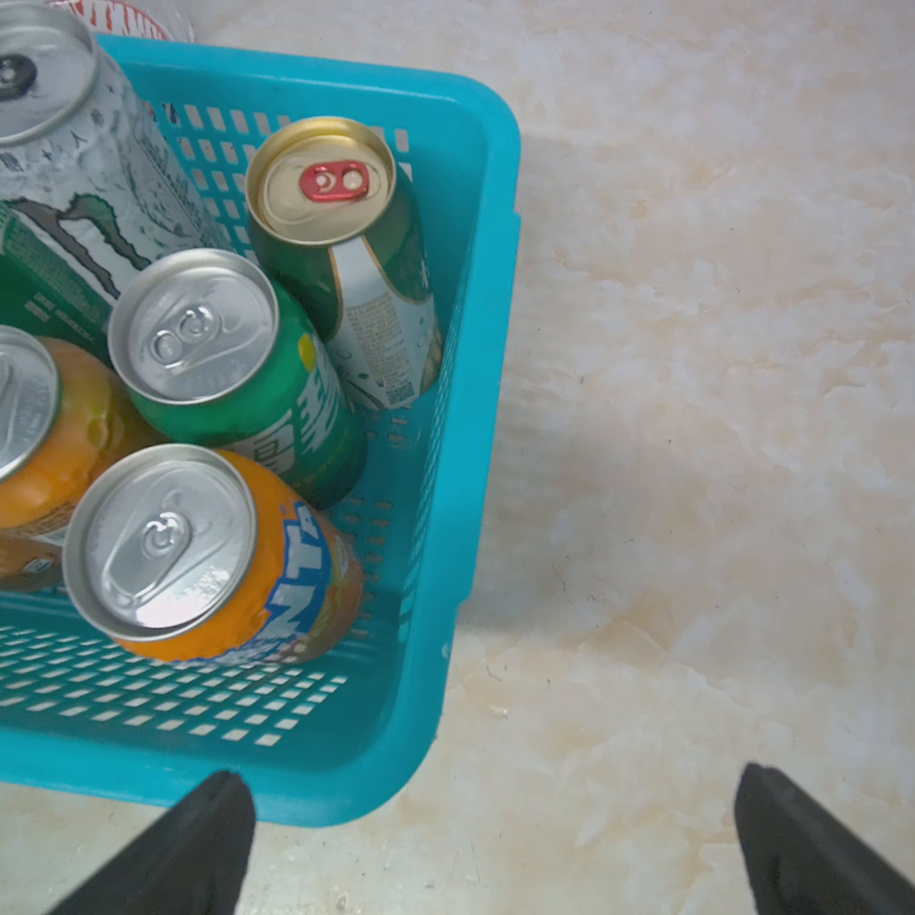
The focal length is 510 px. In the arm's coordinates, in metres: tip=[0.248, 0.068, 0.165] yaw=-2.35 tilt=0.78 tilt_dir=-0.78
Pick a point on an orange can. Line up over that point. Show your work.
Orange can: pixel (210, 569)
Going straight down, the gripper lands at: (501, 705)
Offset right in the picture ≈ -0.082 m
Offset up in the picture ≈ 0.041 m
Picture right, in the arm's axes = (cos(yaw), sin(yaw)) = (cos(-2.35), sin(-2.35)) = (-0.703, -0.711)
Picture up, in the arm's axes = (-sin(yaw), cos(yaw)) = (0.711, -0.703)
Move = offset right × picture right + offset up × picture up = -0.082 × (-0.703, -0.711) + 0.041 × (0.711, -0.703) = (0.087, 0.029) m
Goal = tip + move = (0.248, 0.068) + (0.087, 0.029) = (0.335, 0.097) m
Distance to move = √(0.087² + 0.029²) = 0.092 m
Already lined up (within 0.02 m)? 0.092 ≥ 0.02, so no
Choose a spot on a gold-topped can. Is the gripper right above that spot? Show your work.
Gold-topped can: pixel (332, 198)
Going straight down, the gripper lands at: (501, 705)
Offset right in the picture ≈ -0.060 m
Offset up in the picture ≈ 0.162 m
Picture right, in the arm's axes = (cos(yaw), sin(yaw)) = (cos(-2.35), sin(-2.35)) = (-0.703, -0.711)
Picture up, in the arm's axes = (-sin(yaw), cos(yaw)) = (0.711, -0.703)
Move = offset right × picture right + offset up × picture up = -0.060 × (-0.703, -0.711) + 0.162 × (0.711, -0.703) = (0.157, -0.071) m
Goal = tip + move = (0.248, 0.068) + (0.157, -0.071) = (0.405, -0.003) m
Distance to move = √(0.157² + (-0.071)²) = 0.172 m
Lined up (within 0.02 m)? 0.172 ≥ 0.02, so no
